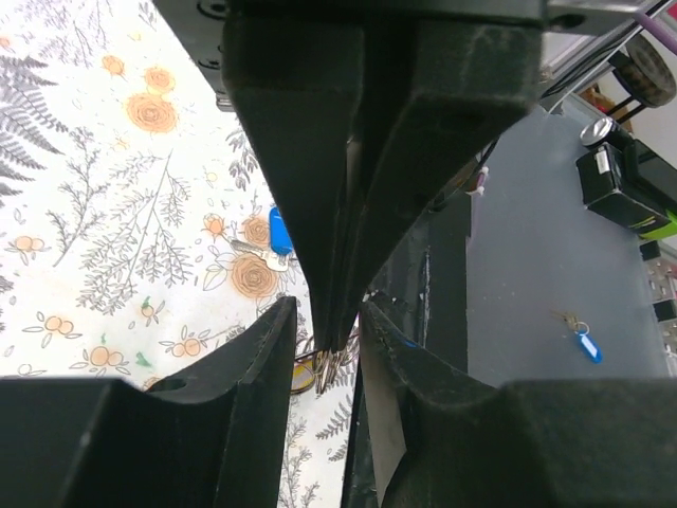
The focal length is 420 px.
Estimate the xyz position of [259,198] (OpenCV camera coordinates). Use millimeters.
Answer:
(-65, -55, 383)

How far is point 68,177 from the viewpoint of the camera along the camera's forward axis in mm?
313

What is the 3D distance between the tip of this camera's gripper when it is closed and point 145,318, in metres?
0.203

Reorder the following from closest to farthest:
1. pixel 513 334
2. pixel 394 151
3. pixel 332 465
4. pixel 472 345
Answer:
pixel 394 151
pixel 332 465
pixel 472 345
pixel 513 334

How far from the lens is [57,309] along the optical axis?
0.278m

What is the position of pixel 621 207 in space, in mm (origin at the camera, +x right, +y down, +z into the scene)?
(453, -78, 638)

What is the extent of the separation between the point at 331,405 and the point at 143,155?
0.261m

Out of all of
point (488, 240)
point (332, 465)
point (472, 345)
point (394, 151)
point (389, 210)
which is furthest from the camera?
point (488, 240)

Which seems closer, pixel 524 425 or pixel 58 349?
pixel 524 425

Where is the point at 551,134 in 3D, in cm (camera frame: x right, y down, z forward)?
(37.1, -20.6, 68.9)

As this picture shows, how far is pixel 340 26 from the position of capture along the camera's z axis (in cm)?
6.1

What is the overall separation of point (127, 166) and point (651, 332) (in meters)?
0.718

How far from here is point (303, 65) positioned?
6.2cm

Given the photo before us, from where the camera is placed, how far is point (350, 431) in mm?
340

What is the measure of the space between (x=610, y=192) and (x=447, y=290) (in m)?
0.366

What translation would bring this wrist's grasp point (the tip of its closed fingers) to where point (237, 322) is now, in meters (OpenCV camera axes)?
(-0.072, 0.033, 0.181)

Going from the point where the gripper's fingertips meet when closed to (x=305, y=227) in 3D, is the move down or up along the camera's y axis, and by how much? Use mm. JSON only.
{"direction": "up", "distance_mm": 26}

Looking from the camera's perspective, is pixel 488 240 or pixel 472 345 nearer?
pixel 472 345

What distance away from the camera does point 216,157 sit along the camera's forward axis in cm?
37.9

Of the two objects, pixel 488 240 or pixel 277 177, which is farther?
pixel 488 240

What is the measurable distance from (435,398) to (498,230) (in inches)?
19.98

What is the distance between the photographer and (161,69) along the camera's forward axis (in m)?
0.387

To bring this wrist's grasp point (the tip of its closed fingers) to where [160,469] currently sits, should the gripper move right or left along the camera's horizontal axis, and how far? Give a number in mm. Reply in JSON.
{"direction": "left", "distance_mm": 16}

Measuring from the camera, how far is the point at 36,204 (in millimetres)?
295

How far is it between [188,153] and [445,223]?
0.292 metres

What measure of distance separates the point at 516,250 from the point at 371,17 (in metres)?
0.523

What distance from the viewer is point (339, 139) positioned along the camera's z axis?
7.8 cm
